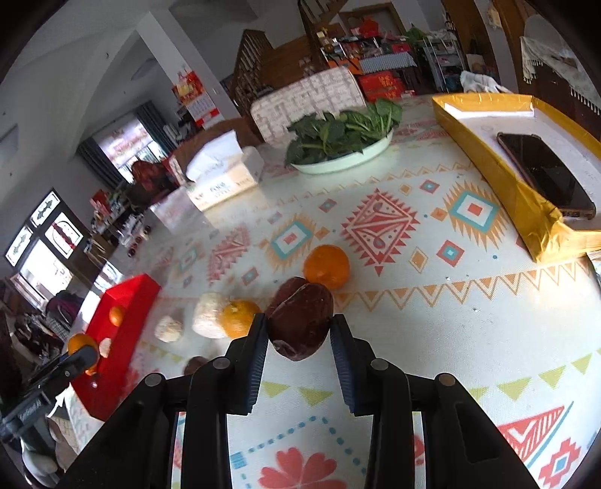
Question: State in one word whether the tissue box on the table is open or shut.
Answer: Open

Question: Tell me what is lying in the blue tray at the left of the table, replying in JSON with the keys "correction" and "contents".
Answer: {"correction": "the tray at the left is red, not blue", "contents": "small orange fruits and a pale item"}

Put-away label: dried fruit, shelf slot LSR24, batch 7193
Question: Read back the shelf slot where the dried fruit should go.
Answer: LSR24

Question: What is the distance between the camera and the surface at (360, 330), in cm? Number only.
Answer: 14.2

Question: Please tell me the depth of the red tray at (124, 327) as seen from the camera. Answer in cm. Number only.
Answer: 24.0

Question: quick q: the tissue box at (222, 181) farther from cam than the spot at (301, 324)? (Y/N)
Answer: Y

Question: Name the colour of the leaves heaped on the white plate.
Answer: Dark green

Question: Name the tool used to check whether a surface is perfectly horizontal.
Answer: A spirit level

